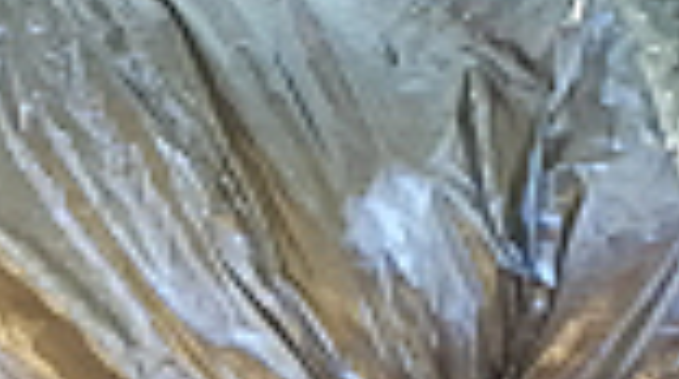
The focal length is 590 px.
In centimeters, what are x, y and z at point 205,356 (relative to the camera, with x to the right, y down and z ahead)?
(-2.7, 3.4, 11.8)

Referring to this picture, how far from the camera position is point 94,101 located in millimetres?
136

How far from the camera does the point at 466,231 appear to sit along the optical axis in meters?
0.12

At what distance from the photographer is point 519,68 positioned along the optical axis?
138 mm

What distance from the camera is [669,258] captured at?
0.400ft

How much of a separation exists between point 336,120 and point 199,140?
31 millimetres

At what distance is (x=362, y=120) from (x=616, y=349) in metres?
0.07

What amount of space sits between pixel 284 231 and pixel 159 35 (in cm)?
5.9

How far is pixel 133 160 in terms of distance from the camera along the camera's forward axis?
131 millimetres

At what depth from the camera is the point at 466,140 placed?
0.13 meters

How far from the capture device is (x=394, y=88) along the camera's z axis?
0.14 m

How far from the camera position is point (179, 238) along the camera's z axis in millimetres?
125

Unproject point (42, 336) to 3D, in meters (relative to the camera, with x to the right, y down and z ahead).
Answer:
(-0.062, 0.031, 0.121)

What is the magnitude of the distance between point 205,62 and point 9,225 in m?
0.06

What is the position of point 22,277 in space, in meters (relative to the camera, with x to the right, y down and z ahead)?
(-0.067, 0.019, 0.123)

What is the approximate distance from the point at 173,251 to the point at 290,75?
49mm

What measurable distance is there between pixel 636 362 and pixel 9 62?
154 mm

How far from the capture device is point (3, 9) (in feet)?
0.47
